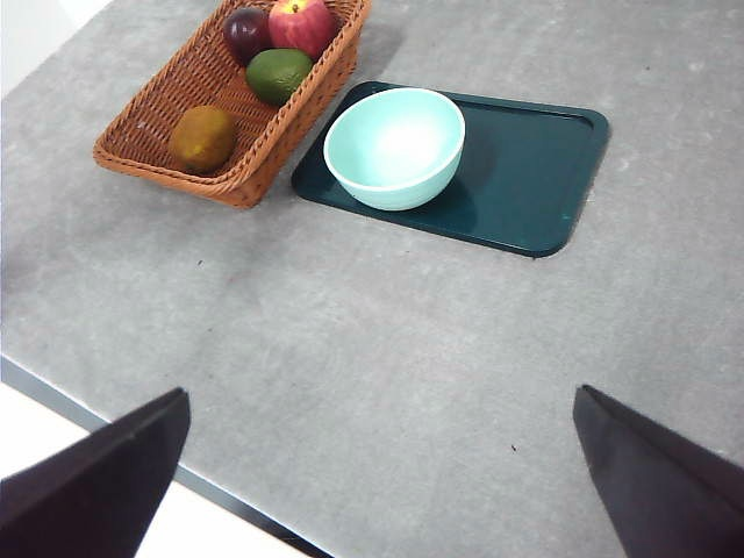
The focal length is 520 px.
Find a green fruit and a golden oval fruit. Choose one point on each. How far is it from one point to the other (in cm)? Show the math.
Green fruit: at (278, 76), depth: about 52.5 cm
Golden oval fruit: at (204, 137), depth: about 50.3 cm
Difference across the image: about 9.5 cm
Depth difference = 52.5 - 50.3 = 2.2 cm
Straight-line distance = sqrt(difference across the image^2 + depth difference^2) = sqrt(9.5^2 + 2.2^2) = 9.8 cm
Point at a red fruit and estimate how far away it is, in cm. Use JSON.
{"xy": [301, 24], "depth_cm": 53.6}
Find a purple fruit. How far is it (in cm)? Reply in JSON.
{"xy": [247, 31], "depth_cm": 56.2}
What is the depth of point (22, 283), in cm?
52.6
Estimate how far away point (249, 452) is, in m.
0.38
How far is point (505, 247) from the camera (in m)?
0.42
